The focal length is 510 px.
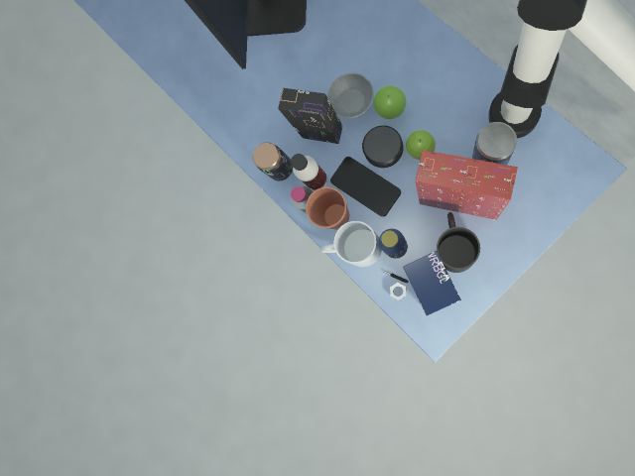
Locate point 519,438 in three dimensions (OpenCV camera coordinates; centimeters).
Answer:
(70.3, 69.9, 173.7)

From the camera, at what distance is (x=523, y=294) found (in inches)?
70.55

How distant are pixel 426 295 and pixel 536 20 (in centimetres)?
44.4

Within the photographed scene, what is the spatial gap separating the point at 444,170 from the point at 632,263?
4.127ft

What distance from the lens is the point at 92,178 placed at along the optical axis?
89.16 inches

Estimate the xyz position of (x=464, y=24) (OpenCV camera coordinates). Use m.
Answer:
(0.391, -0.568, 1.332)

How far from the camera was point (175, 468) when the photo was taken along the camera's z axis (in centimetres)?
201.5

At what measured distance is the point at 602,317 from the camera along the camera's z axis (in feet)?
5.648

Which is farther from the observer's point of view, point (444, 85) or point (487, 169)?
point (444, 85)

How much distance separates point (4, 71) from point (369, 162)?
2168 millimetres

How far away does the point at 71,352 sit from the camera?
2182 mm

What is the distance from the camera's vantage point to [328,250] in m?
1.052

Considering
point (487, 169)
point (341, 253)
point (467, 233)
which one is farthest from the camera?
point (341, 253)

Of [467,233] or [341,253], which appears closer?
[467,233]

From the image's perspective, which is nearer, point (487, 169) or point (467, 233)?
point (487, 169)

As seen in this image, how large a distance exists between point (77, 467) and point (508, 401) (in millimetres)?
1717

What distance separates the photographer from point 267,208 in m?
2.059

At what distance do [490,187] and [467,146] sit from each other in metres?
0.252

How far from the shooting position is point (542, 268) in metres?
1.787

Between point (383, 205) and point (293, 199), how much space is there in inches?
7.67

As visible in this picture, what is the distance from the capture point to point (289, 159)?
3.630ft

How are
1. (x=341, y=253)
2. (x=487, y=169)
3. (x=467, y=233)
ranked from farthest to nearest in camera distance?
(x=341, y=253), (x=467, y=233), (x=487, y=169)

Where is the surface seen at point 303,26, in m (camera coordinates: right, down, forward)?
(-0.032, -0.484, 1.164)
